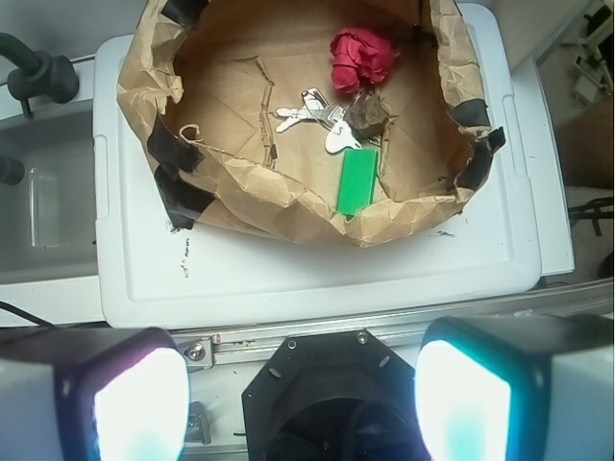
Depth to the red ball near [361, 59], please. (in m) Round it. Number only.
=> 0.27
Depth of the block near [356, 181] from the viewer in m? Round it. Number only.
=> 0.28
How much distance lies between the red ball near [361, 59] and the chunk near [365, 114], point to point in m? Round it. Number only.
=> 0.05
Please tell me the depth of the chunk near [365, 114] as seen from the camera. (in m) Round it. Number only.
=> 0.27
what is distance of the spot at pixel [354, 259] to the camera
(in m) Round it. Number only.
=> 0.28
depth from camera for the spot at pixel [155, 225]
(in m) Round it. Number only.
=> 0.29
